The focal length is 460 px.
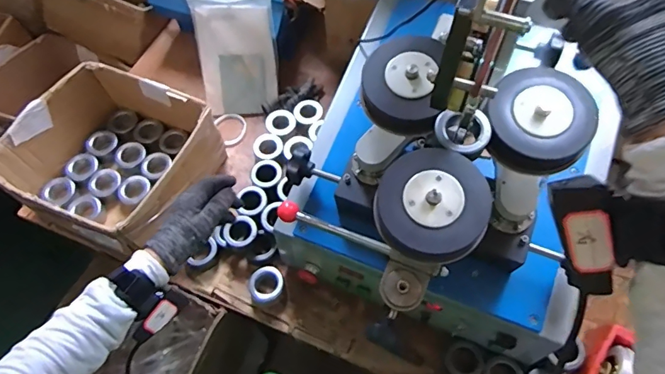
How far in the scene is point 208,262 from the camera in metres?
0.916

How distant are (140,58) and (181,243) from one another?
84.2cm

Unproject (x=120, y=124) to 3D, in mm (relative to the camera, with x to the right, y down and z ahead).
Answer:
(-488, -143, 1056)

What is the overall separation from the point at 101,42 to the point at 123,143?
1.285 feet

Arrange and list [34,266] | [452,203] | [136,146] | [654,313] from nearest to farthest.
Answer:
1. [654,313]
2. [452,203]
3. [136,146]
4. [34,266]

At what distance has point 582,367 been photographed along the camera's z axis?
772 millimetres

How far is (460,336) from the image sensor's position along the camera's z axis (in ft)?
2.636

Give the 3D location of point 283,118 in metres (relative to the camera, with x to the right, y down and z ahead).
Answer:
(-0.116, -0.162, 1.079)

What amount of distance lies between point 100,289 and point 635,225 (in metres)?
0.491

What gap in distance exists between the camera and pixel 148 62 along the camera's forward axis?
1.202 metres

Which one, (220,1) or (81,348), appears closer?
(81,348)

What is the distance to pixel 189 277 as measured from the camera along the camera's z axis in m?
0.929

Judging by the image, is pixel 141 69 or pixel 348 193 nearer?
pixel 348 193

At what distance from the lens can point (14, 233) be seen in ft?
5.618

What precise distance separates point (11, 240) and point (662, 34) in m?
2.039

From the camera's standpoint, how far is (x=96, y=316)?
479 millimetres

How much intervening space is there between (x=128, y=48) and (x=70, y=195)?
0.461 m

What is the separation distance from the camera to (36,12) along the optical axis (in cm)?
123.6

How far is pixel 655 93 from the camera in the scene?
237mm

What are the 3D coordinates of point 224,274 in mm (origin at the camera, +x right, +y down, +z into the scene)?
(-220, 178, 935)

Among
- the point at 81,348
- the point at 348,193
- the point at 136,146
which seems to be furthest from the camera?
the point at 136,146

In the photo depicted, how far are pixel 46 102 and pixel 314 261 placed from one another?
2.053 ft

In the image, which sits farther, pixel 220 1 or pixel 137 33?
pixel 137 33
